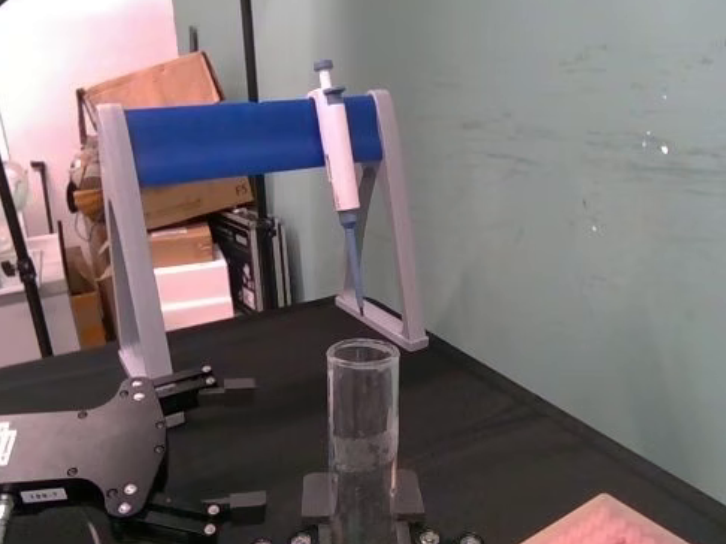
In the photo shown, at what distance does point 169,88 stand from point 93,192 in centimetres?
55.7

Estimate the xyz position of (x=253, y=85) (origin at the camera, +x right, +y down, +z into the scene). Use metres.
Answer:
(-0.195, -0.330, 1.037)

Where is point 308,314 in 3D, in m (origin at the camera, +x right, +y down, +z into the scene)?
(-0.071, 0.055, 0.752)

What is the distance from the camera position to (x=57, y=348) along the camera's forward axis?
1135mm

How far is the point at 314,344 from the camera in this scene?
0.670 m

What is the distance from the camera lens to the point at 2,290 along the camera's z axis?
1.045 m

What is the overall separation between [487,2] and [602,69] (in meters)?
0.237

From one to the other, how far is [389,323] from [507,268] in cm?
35.3

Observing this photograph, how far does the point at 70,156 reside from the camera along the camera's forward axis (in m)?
2.375

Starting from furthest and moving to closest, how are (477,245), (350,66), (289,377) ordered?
1. (350,66)
2. (477,245)
3. (289,377)

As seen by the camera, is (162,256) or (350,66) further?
(162,256)

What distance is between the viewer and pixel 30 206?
7.585ft

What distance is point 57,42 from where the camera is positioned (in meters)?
2.247

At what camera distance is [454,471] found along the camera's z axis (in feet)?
1.491

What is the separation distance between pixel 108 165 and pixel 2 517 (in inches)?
12.00

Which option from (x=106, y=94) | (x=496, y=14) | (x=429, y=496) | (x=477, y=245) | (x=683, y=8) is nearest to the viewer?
(x=429, y=496)

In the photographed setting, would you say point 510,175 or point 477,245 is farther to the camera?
point 477,245

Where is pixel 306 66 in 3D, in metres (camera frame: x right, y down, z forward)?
(-0.138, -0.501, 1.437)

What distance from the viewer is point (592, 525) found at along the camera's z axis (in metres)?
0.326

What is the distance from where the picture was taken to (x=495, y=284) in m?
1.005

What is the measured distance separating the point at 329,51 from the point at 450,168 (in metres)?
0.480

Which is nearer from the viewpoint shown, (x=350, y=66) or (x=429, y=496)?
(x=429, y=496)

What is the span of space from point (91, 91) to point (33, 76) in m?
0.899
